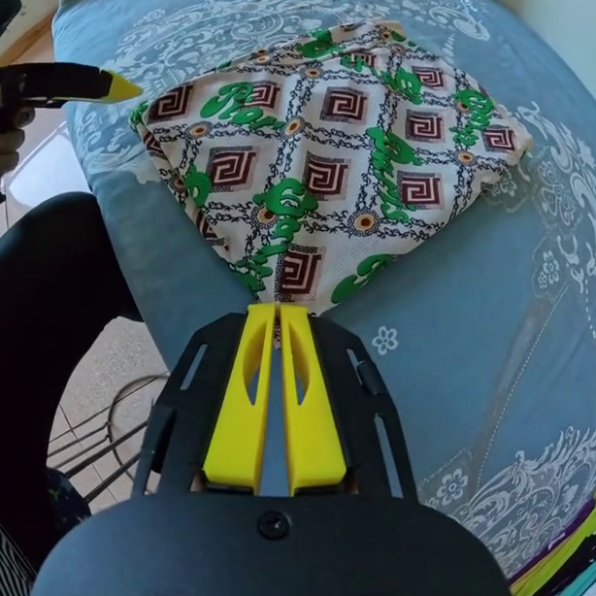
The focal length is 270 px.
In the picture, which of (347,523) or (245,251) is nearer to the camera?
(347,523)

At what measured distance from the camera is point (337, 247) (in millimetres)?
260

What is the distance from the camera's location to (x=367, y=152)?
0.890 ft

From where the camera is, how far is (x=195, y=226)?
26.8cm

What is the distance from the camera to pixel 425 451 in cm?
24.6

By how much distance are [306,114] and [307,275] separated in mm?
185

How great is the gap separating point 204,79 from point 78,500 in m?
0.619

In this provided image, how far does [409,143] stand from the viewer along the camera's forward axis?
281 mm

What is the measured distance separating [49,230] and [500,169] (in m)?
0.557

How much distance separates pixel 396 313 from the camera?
0.869 feet

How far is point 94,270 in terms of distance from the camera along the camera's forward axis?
0.292 m

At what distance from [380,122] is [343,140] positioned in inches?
2.18

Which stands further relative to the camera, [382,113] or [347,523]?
[382,113]

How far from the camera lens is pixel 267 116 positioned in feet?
0.879

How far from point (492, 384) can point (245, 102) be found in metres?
0.430

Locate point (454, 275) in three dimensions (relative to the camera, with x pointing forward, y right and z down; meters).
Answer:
(0.274, 0.173, -0.027)

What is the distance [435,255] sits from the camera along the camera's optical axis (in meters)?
0.275

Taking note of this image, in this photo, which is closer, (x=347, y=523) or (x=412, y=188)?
(x=347, y=523)

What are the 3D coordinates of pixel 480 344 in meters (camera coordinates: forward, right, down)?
(0.265, 0.205, 0.048)

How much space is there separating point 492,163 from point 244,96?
0.307 m

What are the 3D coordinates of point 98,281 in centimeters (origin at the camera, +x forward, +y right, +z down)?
(30.3, -26.4, -2.7)
